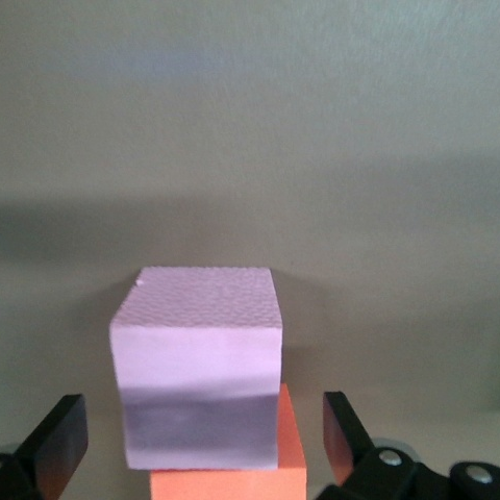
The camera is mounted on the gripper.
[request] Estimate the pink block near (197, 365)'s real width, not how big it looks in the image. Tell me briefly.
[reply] 5.8 centimetres
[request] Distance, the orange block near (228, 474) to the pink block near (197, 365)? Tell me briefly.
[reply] ~5.0 centimetres
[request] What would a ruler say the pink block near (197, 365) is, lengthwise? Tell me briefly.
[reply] Approximately 8.2 centimetres.
